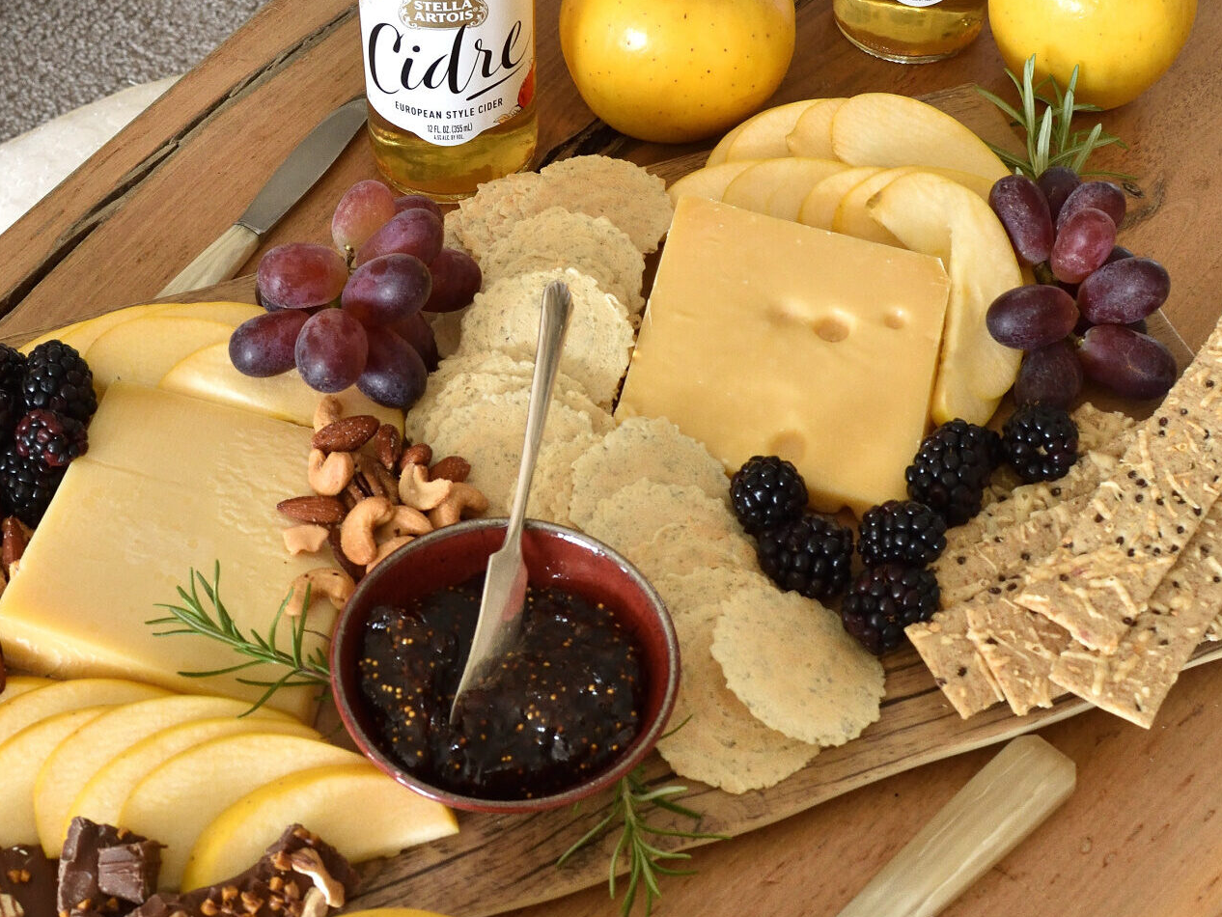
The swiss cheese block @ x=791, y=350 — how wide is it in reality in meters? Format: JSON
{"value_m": 0.089}
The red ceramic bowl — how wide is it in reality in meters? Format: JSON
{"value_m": 0.091}
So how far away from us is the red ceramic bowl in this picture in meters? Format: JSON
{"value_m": 0.722}
